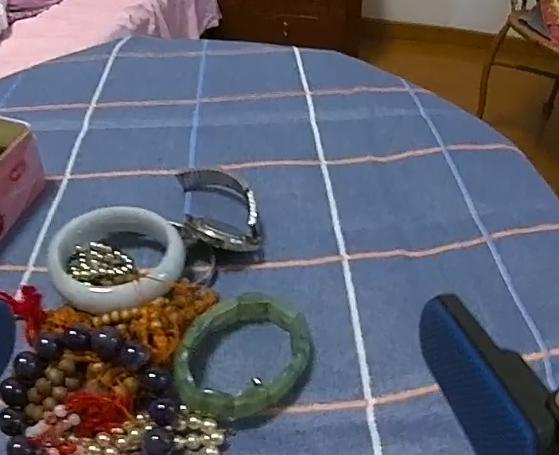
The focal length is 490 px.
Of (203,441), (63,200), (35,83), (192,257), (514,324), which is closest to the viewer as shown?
(203,441)

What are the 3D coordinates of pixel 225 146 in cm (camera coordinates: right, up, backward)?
(-4.0, 5.9, -35.4)

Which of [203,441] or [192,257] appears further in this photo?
[192,257]

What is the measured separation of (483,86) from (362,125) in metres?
1.159

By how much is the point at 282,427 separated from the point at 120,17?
1.043 m

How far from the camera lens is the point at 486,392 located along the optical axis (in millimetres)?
84

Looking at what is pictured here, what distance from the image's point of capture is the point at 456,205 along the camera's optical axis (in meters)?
0.307

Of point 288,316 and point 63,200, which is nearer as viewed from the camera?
point 288,316

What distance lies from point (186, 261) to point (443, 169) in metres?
0.189

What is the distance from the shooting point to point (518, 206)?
303 mm

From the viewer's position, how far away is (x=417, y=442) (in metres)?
0.196

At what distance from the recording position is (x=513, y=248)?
276 mm

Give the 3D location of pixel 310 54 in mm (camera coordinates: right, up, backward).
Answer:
(33, 168, -458)

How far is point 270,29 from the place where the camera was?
163.8cm

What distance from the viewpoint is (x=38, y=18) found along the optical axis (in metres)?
0.985

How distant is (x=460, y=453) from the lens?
0.620 feet

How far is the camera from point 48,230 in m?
0.288

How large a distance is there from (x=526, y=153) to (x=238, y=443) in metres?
1.454

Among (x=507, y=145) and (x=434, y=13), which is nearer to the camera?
(x=507, y=145)

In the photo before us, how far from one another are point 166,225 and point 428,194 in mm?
170

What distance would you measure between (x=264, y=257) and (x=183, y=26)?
1215mm

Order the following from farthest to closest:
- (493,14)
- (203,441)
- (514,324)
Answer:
(493,14)
(514,324)
(203,441)

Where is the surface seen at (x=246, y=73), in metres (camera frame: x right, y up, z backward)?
(-0.029, 0.139, -0.429)
